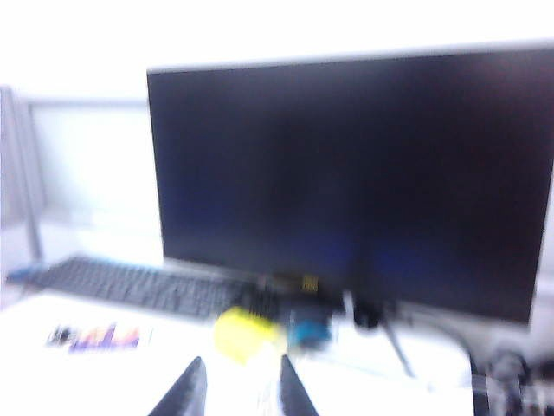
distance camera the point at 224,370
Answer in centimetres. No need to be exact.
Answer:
53 centimetres
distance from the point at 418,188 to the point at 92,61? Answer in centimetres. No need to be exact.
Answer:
66 centimetres
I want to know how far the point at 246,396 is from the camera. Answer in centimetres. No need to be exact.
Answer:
48 centimetres
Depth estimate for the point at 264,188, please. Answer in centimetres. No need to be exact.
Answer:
55 centimetres
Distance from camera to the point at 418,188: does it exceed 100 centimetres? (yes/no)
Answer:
No
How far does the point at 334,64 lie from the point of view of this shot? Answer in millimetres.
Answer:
477 millimetres
